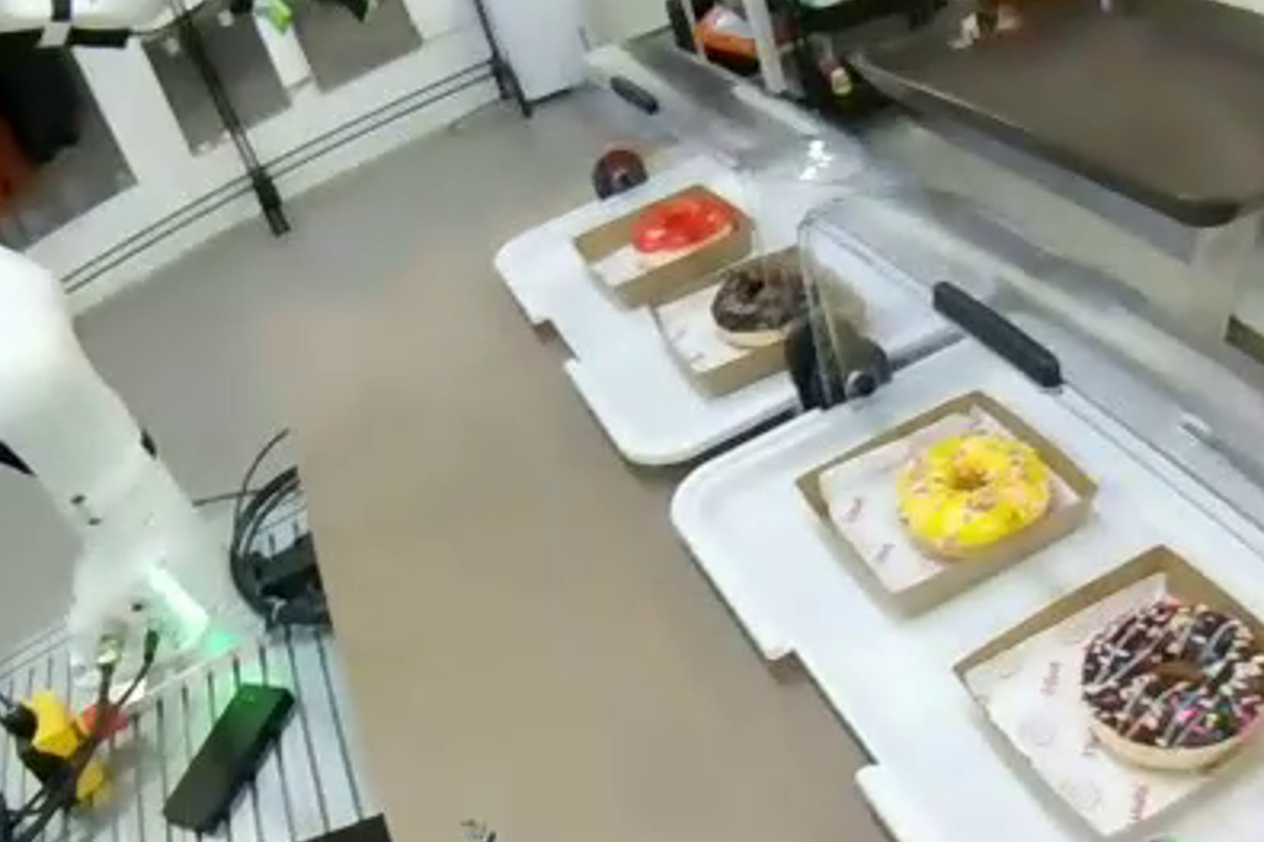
| the yellow sprinkled donut measured width (cm) | 9.0 |
